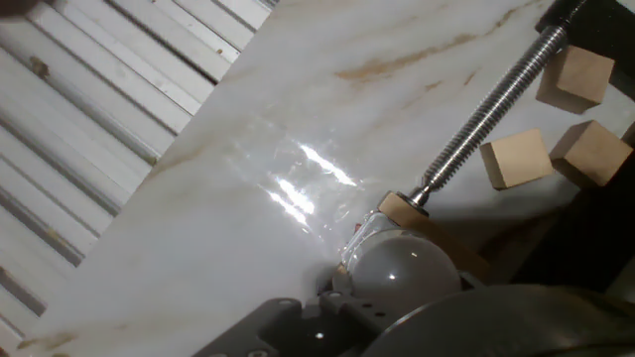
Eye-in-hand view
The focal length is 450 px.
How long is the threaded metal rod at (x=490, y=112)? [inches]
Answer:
5.7 in.
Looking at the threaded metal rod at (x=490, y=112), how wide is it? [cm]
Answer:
1.6 cm.
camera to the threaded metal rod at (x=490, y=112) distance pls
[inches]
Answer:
11.3 in.
